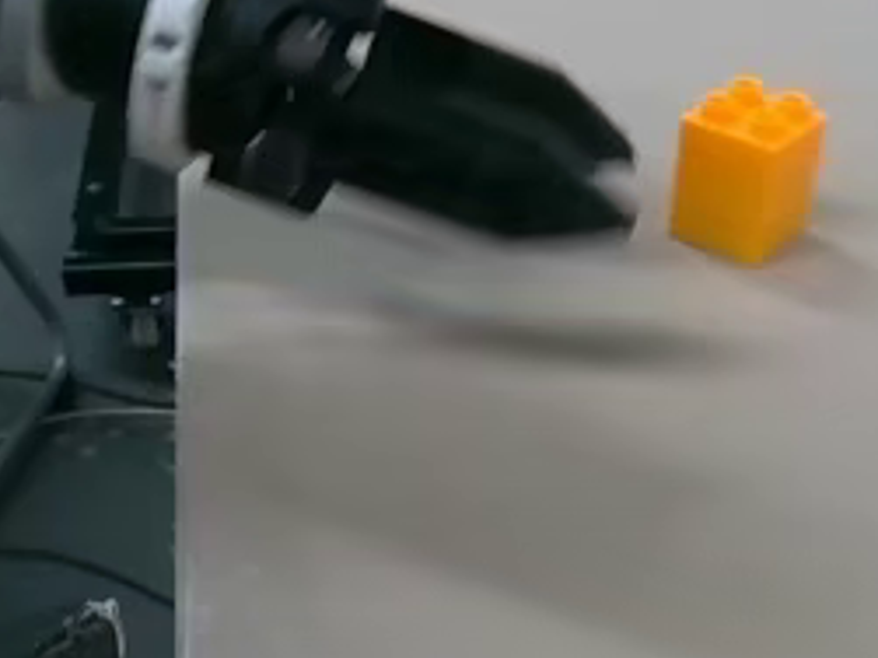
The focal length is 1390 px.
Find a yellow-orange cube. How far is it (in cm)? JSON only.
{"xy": [750, 145], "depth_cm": 36.7}
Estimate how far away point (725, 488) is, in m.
0.308
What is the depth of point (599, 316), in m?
0.363
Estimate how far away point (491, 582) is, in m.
0.286
